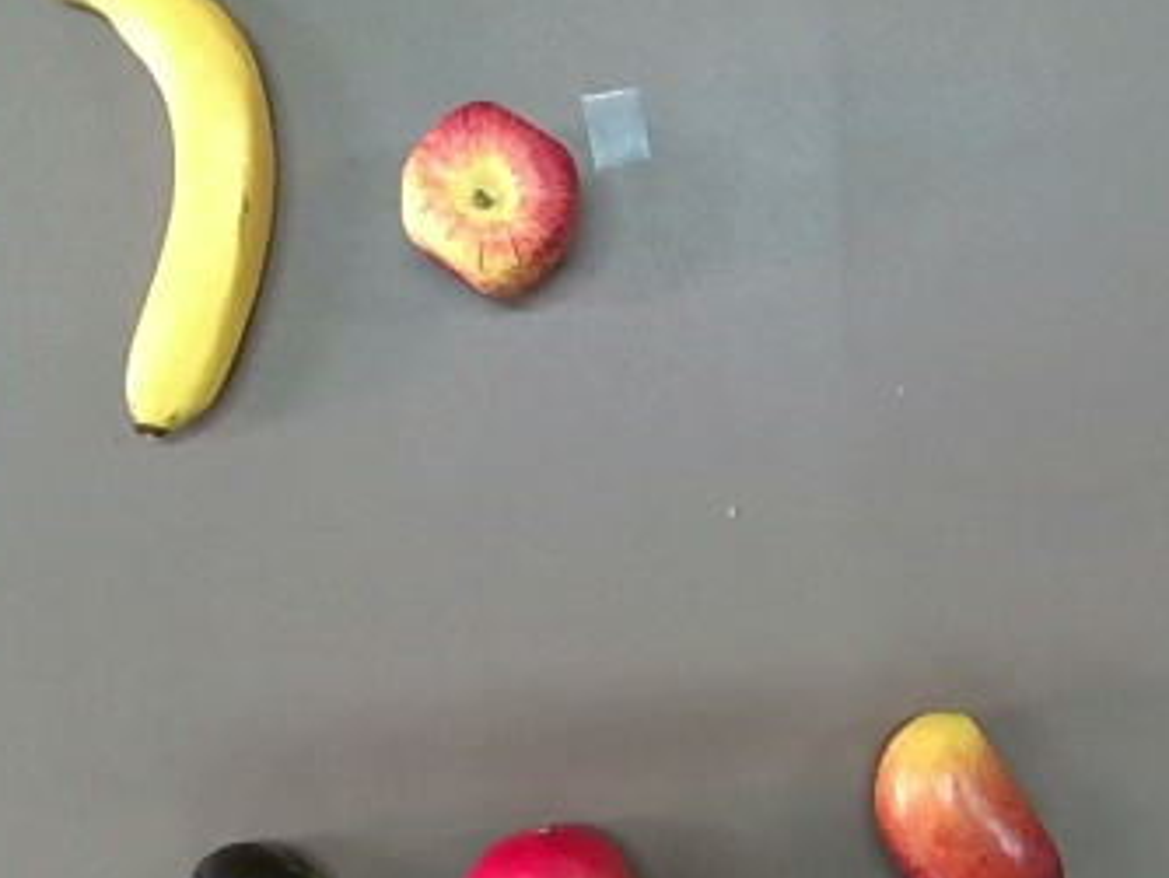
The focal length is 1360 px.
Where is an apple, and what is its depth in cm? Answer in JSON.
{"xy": [491, 201], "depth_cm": 51.5}
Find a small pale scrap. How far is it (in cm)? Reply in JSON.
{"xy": [621, 131], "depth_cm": 56.5}
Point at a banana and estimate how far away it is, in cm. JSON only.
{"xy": [201, 187], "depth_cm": 53.0}
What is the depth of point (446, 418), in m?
0.583
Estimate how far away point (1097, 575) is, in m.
0.602
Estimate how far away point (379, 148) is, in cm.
56.3
